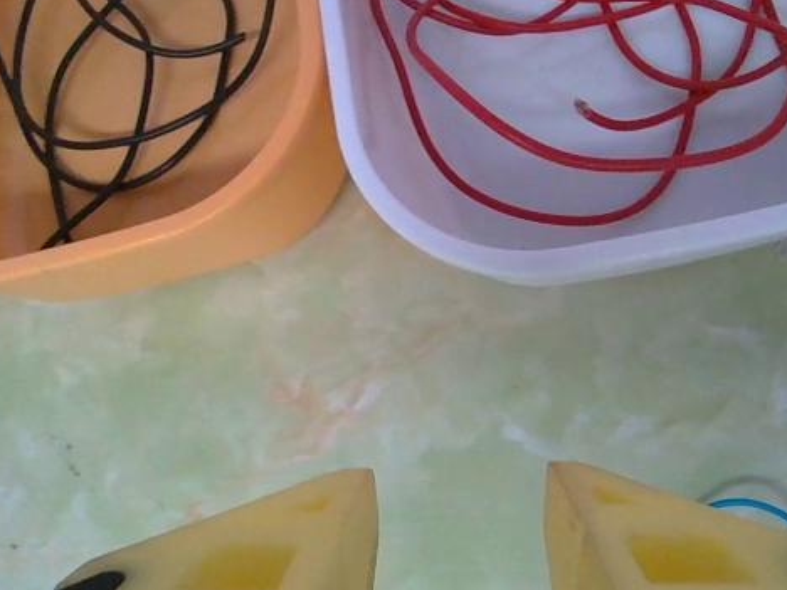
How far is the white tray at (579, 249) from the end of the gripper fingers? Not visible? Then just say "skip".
2.7 in
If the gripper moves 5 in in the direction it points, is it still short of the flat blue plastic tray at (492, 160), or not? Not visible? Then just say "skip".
skip
